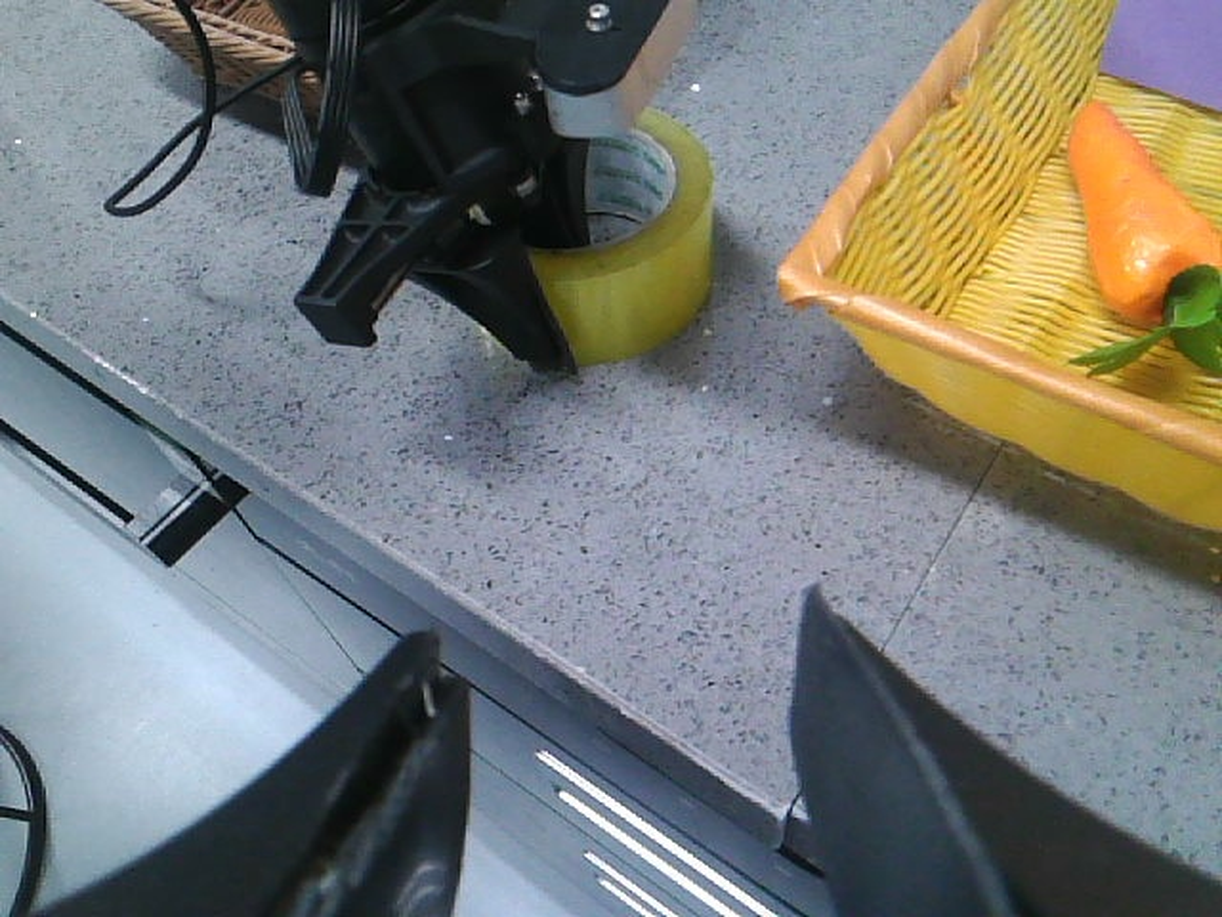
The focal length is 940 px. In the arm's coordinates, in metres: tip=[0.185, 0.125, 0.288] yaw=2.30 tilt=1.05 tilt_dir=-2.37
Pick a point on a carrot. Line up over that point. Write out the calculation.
Carrot: at (1148, 234)
Going straight down, the gripper lands: below the image
Error right in the image ≈ 0.174 m
Error up in the image ≈ 0.213 m
Image right, in the arm's axes = (cos(yaw), sin(yaw)) = (cos(2.30), sin(2.30)) = (-0.666, 0.746)
Image up, in the arm's axes = (-sin(yaw), cos(yaw)) = (-0.746, -0.666)
Move = error right · image right + error up · image up = 0.174 · (-0.666, 0.746) + 0.213 · (-0.746, -0.666) = (-0.275, -0.012) m
New position = tip + move = (0.185, 0.125) + (-0.275, -0.012) = (-0.090, 0.113) m
Distance to move = √((-0.275)² + (-0.012)²) = 0.275 m
Lined up before the move (within 0.02 m)? 0.275 ≥ 0.02, so no
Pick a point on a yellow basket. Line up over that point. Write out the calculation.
Yellow basket: at (944, 253)
Going straight down, the gripper lands: below the image
Error right in the image ≈ 0.112 m
Error up in the image ≈ 0.231 m
Image right, in the arm's axes = (cos(yaw), sin(yaw)) = (cos(2.30), sin(2.30)) = (-0.666, 0.746)
Image up, in the arm's axes = (-sin(yaw), cos(yaw)) = (-0.746, -0.666)
Move = error right · image right + error up · image up = 0.112 · (-0.666, 0.746) + 0.231 · (-0.746, -0.666) = (-0.247, -0.070) m
New position = tip + move = (0.185, 0.125) + (-0.247, -0.070) = (-0.062, 0.055) m
Distance to move = √((-0.247)² + (-0.070)²) = 0.257 m
Lined up before the move (within 0.02 m)? 0.257 ≥ 0.02, so no
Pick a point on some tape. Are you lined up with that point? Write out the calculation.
Tape: at (631, 291)
Going straight down, the gripper lands: below the image
Error right in the image ≈ -0.005 m
Error up in the image ≈ 0.218 m
Image right, in the arm's axes = (cos(yaw), sin(yaw)) = (cos(2.30), sin(2.30)) = (-0.666, 0.746)
Image up, in the arm's axes = (-sin(yaw), cos(yaw)) = (-0.746, -0.666)
Move = error right · image right + error up · image up = -0.005 · (-0.666, 0.746) + 0.218 · (-0.746, -0.666) = (-0.159, -0.149) m
New position = tip + move = (0.185, 0.125) + (-0.159, -0.149) = (0.026, -0.024) m
Distance to move = √((-0.159)² + (-0.149)²) = 0.218 m
Lined up (within 0.02 m)? 0.218 ≥ 0.02, so no
